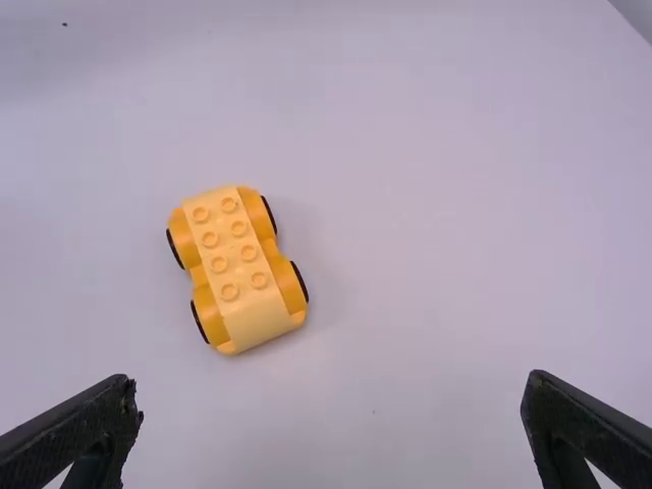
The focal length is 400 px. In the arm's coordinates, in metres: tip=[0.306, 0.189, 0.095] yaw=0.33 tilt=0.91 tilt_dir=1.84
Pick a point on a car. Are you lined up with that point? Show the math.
Car: at (236, 267)
Spot straight below the gripper: (314, 422)
Gap right in the picture: about -0.041 m
Gap up in the picture: about 0.071 m
Picture right, in the arm's axes = (cos(yaw), sin(yaw)) = (cos(0.33), sin(0.33)) = (0.946, 0.324)
Picture up, in the arm's axes = (-sin(yaw), cos(yaw)) = (-0.324, 0.946)
Move = gap right * picture right + gap up * picture up = -0.041 * (0.946, 0.324) + 0.071 * (-0.324, 0.946) = (-0.062, 0.054) m
Goal = tip + move = (0.306, 0.189) + (-0.062, 0.054) = (0.244, 0.243) m
Distance to move = sqrt((-0.062)^2 + 0.054^2) = 0.082 m
Lined up (within 0.02 m)? 0.082 >= 0.02, so no
